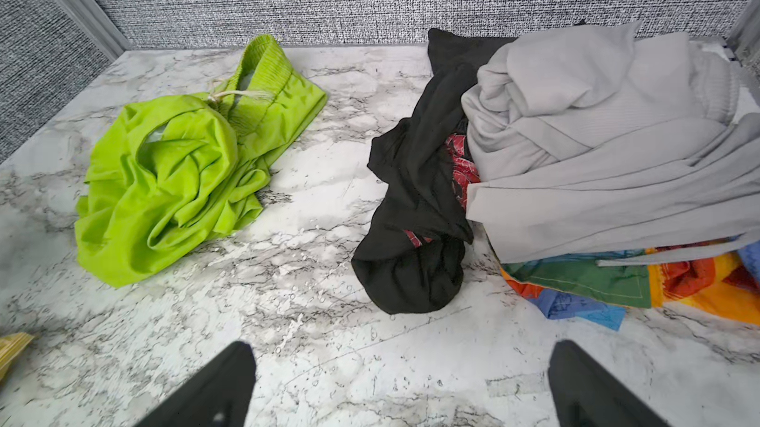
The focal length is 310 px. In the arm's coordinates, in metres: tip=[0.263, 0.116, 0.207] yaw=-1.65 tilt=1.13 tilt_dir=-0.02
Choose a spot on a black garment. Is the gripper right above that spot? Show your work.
Black garment: pixel (408, 269)
Going straight down, the gripper lands at: (433, 412)
Offset right in the picture ≈ -0.014 m
Offset up in the picture ≈ 0.098 m
Picture right, in the arm's axes = (cos(yaw), sin(yaw)) = (cos(-1.65), sin(-1.65)) = (-0.079, -0.997)
Picture up, in the arm's axes = (-sin(yaw), cos(yaw)) = (0.997, -0.079)
Move = offset right * picture right + offset up * picture up = -0.014 * (-0.079, -0.997) + 0.098 * (0.997, -0.079) = (0.099, 0.006) m
Target = tip + move = (0.263, 0.116) + (0.099, 0.006) = (0.362, 0.122) m
Length of the move = sqrt(0.099^2 + 0.006^2) = 0.099 m
Lined up (within 0.02 m)? 0.099 >= 0.02, so no
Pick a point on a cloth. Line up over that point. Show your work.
Cloth: pixel (181, 161)
Going straight down, the gripper lands at: (433, 412)
Offset right in the picture ≈ -0.269 m
Offset up in the picture ≈ 0.223 m
Picture right, in the arm's axes = (cos(yaw), sin(yaw)) = (cos(-1.65), sin(-1.65)) = (-0.079, -0.997)
Picture up, in the arm's axes = (-sin(yaw), cos(yaw)) = (0.997, -0.079)
Move = offset right * picture right + offset up * picture up = -0.269 * (-0.079, -0.997) + 0.223 * (0.997, -0.079) = (0.244, 0.251) m
Target = tip + move = (0.263, 0.116) + (0.244, 0.251) = (0.507, 0.367) m
Length of the move = sqrt(0.244^2 + 0.251^2) = 0.350 m
Lined up before the move (within 0.02 m)? 0.350 >= 0.02, so no
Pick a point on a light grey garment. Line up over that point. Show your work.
Light grey garment: pixel (688, 180)
Going straight down, the gripper lands at: (433, 412)
Offset right in the picture ≈ 0.197 m
Offset up in the picture ≈ 0.118 m
Picture right, in the arm's axes = (cos(yaw), sin(yaw)) = (cos(-1.65), sin(-1.65)) = (-0.079, -0.997)
Picture up, in the arm's axes = (-sin(yaw), cos(yaw)) = (0.997, -0.079)
Move = offset right * picture right + offset up * picture up = 0.197 * (-0.079, -0.997) + 0.118 * (0.997, -0.079) = (0.102, -0.206) m
Target = tip + move = (0.263, 0.116) + (0.102, -0.206) = (0.365, -0.090) m
Length of the move = sqrt(0.102^2 + (-0.206)^2) = 0.230 m
Lined up before the move (within 0.02 m)? 0.230 >= 0.02, so no
